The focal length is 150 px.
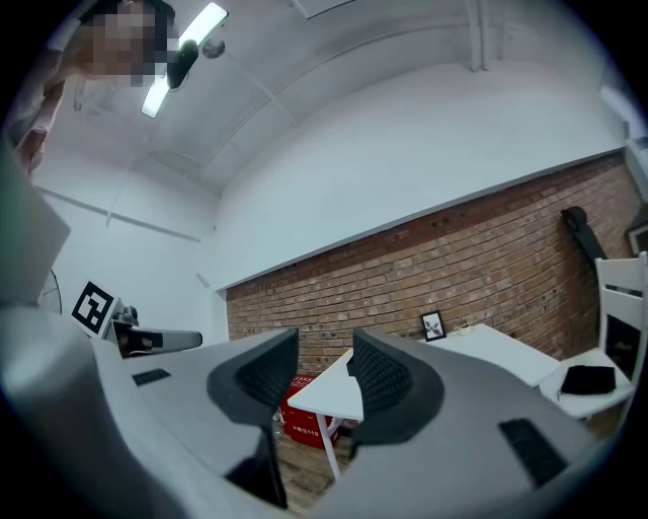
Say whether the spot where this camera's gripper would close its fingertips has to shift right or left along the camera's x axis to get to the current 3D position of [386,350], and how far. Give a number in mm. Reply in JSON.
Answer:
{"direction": "right", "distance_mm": 36}

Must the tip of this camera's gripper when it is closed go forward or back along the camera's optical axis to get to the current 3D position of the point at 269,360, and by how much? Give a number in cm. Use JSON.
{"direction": "back", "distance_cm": 4.1}

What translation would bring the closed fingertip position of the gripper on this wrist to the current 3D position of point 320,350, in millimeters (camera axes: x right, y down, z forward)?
(-32, 624, 879)

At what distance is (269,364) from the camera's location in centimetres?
6.5

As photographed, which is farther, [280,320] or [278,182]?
[278,182]

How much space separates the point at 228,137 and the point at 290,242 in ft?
5.848

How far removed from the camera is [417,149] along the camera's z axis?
79.1 cm

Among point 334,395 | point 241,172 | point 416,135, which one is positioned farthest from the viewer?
point 241,172

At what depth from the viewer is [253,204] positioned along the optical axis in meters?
1.554

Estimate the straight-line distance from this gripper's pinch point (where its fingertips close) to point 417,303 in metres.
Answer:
0.869

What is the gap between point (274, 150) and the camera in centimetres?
164.1

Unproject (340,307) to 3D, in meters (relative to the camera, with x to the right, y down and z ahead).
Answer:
(0.100, 0.349, 0.990)

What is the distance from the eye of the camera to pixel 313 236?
1047mm

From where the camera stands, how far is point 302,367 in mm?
1020

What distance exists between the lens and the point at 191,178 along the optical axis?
1.813 m

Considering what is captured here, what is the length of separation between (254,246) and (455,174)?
64.52 inches

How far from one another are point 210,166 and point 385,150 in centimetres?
239.8

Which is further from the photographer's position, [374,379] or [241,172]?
[241,172]

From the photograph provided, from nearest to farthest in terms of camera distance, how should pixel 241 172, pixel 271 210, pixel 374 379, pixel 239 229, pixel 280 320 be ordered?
pixel 374 379, pixel 280 320, pixel 271 210, pixel 239 229, pixel 241 172

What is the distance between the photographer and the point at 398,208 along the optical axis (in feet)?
2.609

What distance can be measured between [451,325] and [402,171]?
945 millimetres

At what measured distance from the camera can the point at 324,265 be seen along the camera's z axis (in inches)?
44.25

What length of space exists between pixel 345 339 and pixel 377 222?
30.06 inches

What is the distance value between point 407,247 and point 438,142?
75.8 cm

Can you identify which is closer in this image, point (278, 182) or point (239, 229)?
point (278, 182)

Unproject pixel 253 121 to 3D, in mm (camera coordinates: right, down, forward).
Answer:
(-880, -1644, 1380)

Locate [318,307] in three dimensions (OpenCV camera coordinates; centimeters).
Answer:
(-5.4, 37.7, 107.1)
